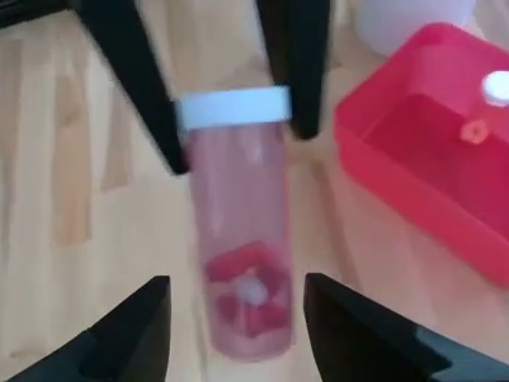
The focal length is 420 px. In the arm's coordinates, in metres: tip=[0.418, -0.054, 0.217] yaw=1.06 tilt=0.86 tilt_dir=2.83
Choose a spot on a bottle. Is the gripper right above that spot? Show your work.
Bottle: pixel (502, 86)
Where the gripper would land: (247, 297)
Offset right in the picture ≈ 0.168 m
Offset up in the picture ≈ 0.188 m
Picture right, in the arm's axes = (cos(yaw), sin(yaw)) = (cos(1.06), sin(1.06)) = (0.489, 0.872)
Picture up, in the arm's axes = (-sin(yaw), cos(yaw)) = (-0.872, 0.489)
Move = offset right × picture right + offset up × picture up = 0.168 × (0.489, 0.872) + 0.188 × (-0.872, 0.489) = (-0.082, 0.238) m
New position = tip + move = (0.418, -0.054) + (-0.082, 0.238) = (0.336, 0.184) m
Distance to move = √((-0.082)² + 0.238²) = 0.252 m
Lined up (within 0.02 m)? 0.252 ≥ 0.02, so no
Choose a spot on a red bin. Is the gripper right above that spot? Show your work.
Red bin: pixel (463, 191)
Where the gripper would land: (247, 297)
Offset right in the picture ≈ 0.149 m
Offset up in the picture ≈ 0.144 m
Picture right, in the arm's axes = (cos(yaw), sin(yaw)) = (cos(1.06), sin(1.06)) = (0.489, 0.872)
Picture up, in the arm's axes = (-sin(yaw), cos(yaw)) = (-0.872, 0.489)
Move = offset right × picture right + offset up × picture up = 0.149 × (0.489, 0.872) + 0.144 × (-0.872, 0.489) = (-0.053, 0.200) m
New position = tip + move = (0.418, -0.054) + (-0.053, 0.200) = (0.365, 0.146) m
Distance to move = √((-0.053)² + 0.200²) = 0.207 m
Lined up (within 0.02 m)? 0.207 ≥ 0.02, so no
